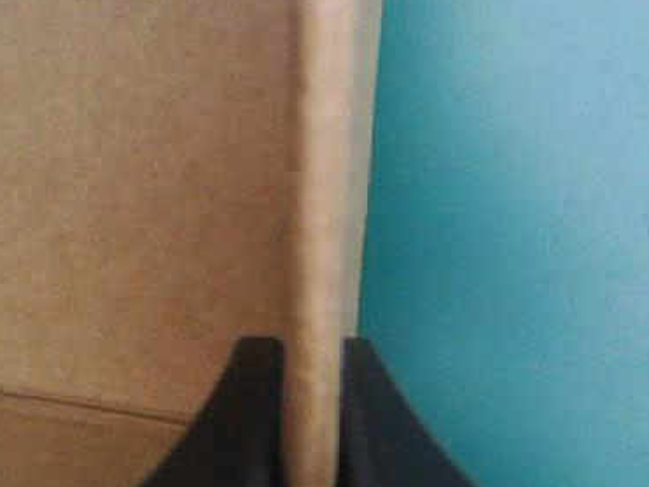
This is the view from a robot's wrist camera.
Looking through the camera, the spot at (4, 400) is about 0.197 m away.
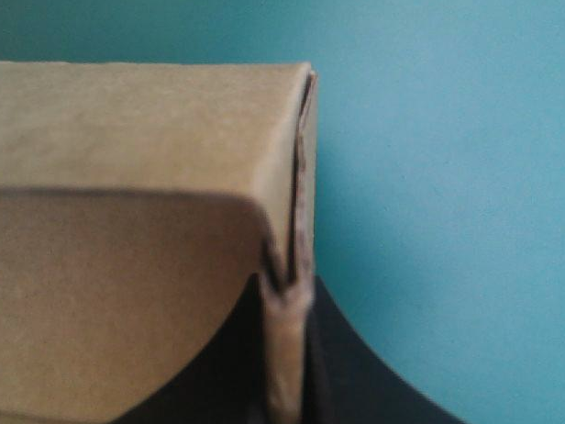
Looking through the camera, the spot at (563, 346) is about 0.197 m away.
